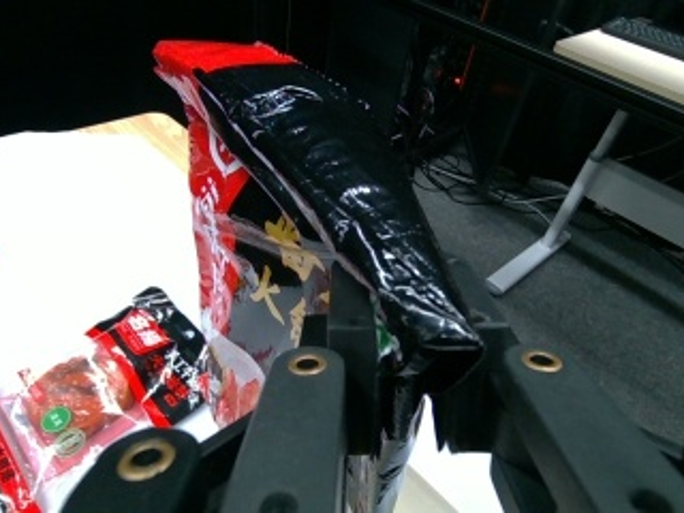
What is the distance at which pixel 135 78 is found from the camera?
53.13 inches

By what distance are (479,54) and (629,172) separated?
31.01 inches

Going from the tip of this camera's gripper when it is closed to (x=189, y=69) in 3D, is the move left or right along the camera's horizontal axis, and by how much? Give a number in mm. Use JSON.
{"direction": "left", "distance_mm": 48}

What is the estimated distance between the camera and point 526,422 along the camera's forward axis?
6.2 cm

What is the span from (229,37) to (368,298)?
5.279 ft

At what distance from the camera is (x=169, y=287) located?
0.433 metres

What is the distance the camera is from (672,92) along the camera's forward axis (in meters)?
0.878

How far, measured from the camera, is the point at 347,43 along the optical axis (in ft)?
5.013

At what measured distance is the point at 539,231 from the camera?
178.5 centimetres

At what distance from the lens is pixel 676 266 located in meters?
1.750

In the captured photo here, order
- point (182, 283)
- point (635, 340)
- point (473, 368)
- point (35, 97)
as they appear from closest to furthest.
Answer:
point (473, 368) < point (182, 283) < point (35, 97) < point (635, 340)

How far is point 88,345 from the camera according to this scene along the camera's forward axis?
0.355 metres

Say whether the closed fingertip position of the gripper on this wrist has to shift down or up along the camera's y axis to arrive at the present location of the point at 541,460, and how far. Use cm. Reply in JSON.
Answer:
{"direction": "down", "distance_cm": 1.9}

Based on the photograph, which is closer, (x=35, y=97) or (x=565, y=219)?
(x=35, y=97)

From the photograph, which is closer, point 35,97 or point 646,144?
point 35,97

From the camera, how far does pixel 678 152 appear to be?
1.565 meters

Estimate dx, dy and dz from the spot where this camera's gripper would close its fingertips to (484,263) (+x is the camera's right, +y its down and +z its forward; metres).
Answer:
(0.483, 0.020, 1.488)

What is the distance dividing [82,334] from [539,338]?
50.91 inches

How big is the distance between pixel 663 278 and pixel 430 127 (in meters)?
1.069

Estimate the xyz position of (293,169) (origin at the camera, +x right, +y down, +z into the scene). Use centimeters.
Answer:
(-0.9, -1.6, 8.8)

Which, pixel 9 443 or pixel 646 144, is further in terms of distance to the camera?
pixel 646 144

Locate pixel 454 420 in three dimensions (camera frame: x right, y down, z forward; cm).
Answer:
(1.9, 2.8, 7.9)

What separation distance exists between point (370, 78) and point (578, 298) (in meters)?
1.024

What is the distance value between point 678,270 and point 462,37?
137.9 cm

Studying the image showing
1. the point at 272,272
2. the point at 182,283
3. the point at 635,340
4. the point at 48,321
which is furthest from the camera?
the point at 635,340

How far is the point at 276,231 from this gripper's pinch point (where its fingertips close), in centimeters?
3.2

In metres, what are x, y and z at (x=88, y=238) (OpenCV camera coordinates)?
(-0.249, -0.018, 0.465)
